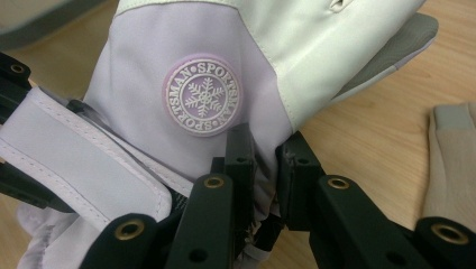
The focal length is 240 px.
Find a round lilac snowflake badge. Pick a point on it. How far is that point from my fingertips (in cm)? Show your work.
Where the fingertips would meet: pixel (256, 148), depth ~ 11.2 cm
Round lilac snowflake badge: pixel (203, 94), depth ~ 8.6 cm
Forward = object depth - fingertip depth = 8.6 - 11.2 = -2.6 cm
Right of the fingertips ~ -2.1 cm
Down from the fingertips ~ -2.0 cm
Total distance = sqrt(forward**2 + right**2 + down**2) = sqrt((-2.6)**2 + (-2.1)**2 + (-2.0)**2) = 3.9 cm
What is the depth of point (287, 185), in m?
0.080
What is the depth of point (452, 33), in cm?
25.3
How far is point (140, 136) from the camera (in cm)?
9.0
